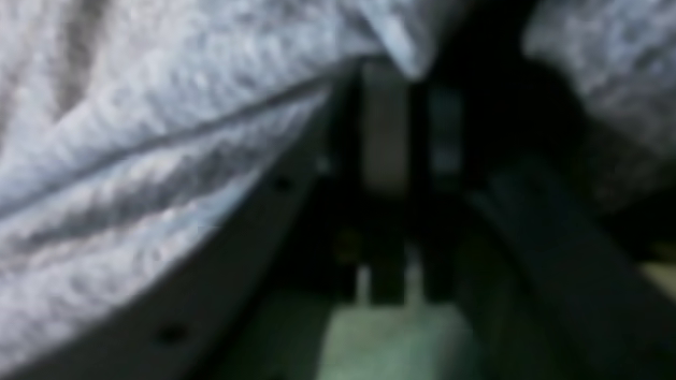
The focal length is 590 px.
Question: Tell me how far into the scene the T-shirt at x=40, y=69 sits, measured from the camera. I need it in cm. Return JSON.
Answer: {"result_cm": 18.3}

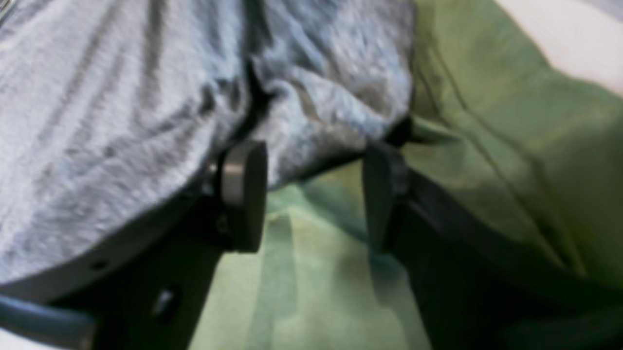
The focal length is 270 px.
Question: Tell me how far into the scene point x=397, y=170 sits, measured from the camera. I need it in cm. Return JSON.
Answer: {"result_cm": 8.1}

